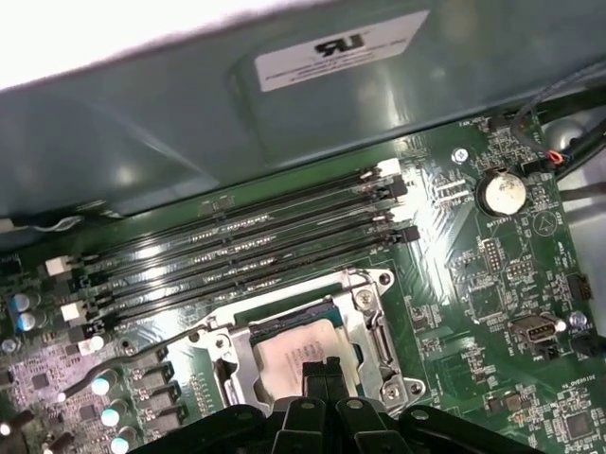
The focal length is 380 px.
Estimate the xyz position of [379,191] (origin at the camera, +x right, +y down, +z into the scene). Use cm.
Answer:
(3.5, -1.8, 16.8)

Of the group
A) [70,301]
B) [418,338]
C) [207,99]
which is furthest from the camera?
[418,338]

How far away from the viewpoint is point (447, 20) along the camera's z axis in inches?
2.66

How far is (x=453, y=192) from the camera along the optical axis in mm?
181

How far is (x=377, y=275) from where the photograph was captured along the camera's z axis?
178 millimetres

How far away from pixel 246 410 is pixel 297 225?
0.089 m

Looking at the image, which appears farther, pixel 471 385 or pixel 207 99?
pixel 471 385

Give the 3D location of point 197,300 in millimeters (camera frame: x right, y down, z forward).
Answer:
(-49, 33, 176)

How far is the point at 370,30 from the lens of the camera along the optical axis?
0.207 ft

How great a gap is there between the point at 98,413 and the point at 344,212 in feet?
0.492

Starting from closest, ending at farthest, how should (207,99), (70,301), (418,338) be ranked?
(207,99)
(70,301)
(418,338)

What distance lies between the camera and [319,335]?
17.1 cm

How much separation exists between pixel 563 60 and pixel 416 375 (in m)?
0.144

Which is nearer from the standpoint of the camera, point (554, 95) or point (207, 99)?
point (207, 99)

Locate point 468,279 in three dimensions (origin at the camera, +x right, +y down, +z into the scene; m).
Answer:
(0.081, 0.024, 0.182)

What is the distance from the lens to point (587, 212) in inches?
7.90

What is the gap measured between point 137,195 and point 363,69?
105 millimetres

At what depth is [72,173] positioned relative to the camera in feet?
0.325

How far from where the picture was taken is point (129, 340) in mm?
176

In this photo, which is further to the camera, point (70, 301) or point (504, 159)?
point (504, 159)

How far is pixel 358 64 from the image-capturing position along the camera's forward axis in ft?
0.251

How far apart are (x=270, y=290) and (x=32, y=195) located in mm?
101

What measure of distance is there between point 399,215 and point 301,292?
0.187ft
